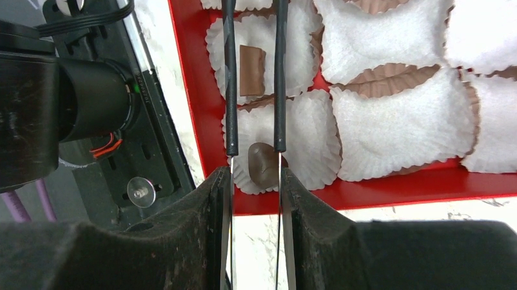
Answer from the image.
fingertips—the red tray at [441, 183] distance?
4.4 inches.
